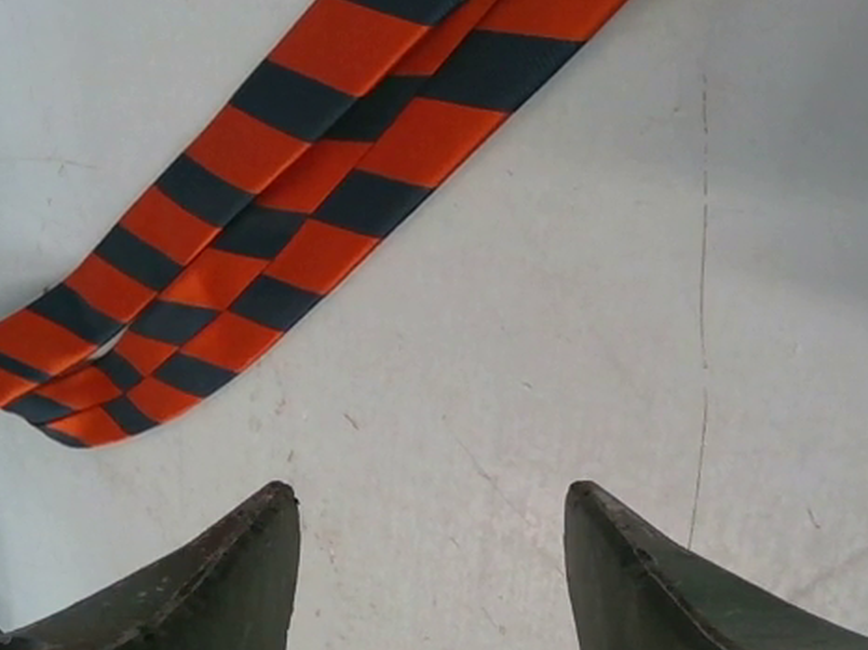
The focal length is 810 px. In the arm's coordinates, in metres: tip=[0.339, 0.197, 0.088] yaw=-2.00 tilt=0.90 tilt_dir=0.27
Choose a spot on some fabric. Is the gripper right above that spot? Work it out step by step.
Fabric: pixel (438, 34)
Spot straight below the gripper: (624, 410)
Error right in the image ~ -0.054 m
Error up in the image ~ 0.097 m
Image right, in the arm's axes = (cos(yaw), sin(yaw)) = (cos(-2.00), sin(-2.00)) = (-0.416, -0.909)
Image up, in the arm's axes = (-sin(yaw), cos(yaw)) = (0.909, -0.416)
Move = error right * image right + error up * image up = -0.054 * (-0.416, -0.909) + 0.097 * (0.909, -0.416) = (0.111, 0.009) m
Target = tip + move = (0.339, 0.197) + (0.111, 0.009) = (0.450, 0.206) m
Distance to move = sqrt(0.111**2 + 0.009**2) = 0.111 m
Lined up (within 0.02 m)? 0.111 >= 0.02, so no
